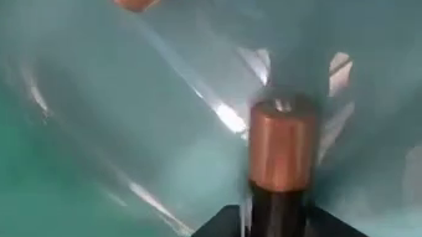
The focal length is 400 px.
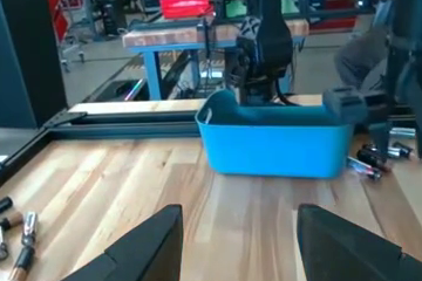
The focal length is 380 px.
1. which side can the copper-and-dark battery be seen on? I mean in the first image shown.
right
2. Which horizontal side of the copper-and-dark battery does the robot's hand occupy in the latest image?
right
